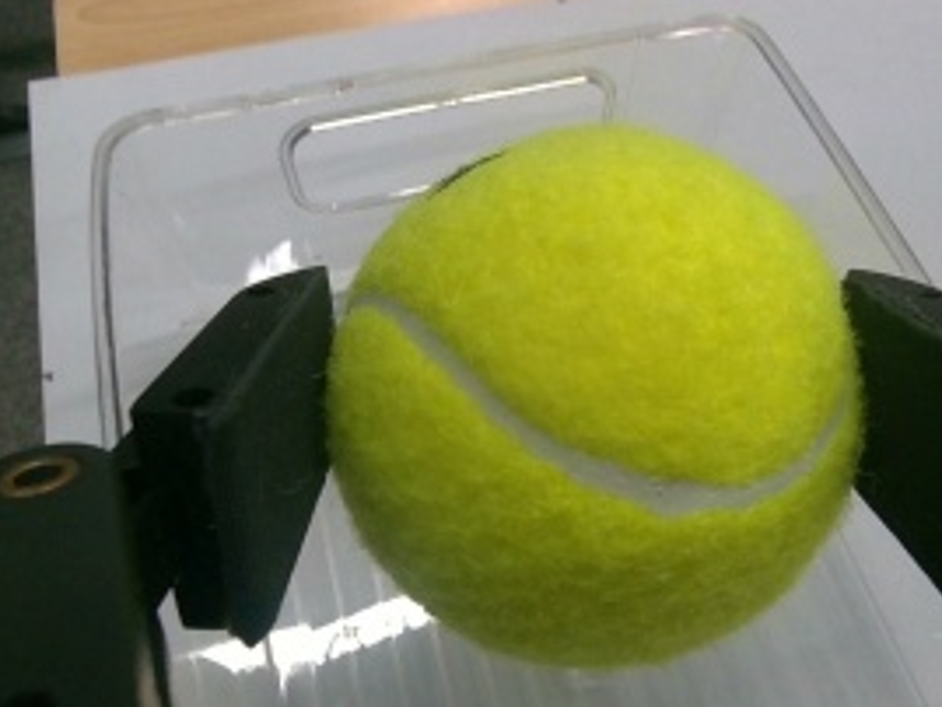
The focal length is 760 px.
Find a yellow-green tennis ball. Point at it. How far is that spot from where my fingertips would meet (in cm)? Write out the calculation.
Where the fingertips would meet: pixel (569, 355), depth ≈ 10.8 cm
Yellow-green tennis ball: pixel (590, 390), depth ≈ 8.2 cm
Ahead = object depth - fingertip depth = 8.2 - 10.8 = -2.6 cm
Right of the fingertips ≈ 0.1 cm
Down from the fingertips ≈ 0.5 cm
Total distance = √(ahead² + right² + down²) = √((-2.6)² + 0.1² + 0.5²) = 2.6 cm
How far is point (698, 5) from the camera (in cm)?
31.1
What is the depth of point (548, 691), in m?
0.184
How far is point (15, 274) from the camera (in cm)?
103.4
